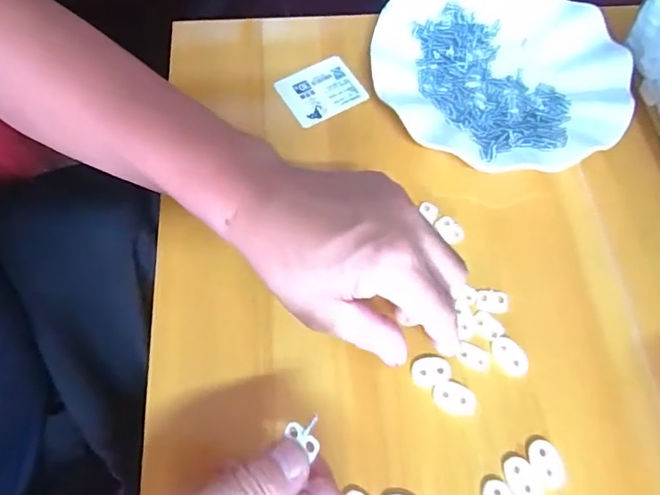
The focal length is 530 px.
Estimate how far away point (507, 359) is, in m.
0.316
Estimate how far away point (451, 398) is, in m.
0.307
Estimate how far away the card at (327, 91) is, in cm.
41.4
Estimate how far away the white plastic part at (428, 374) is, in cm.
31.5
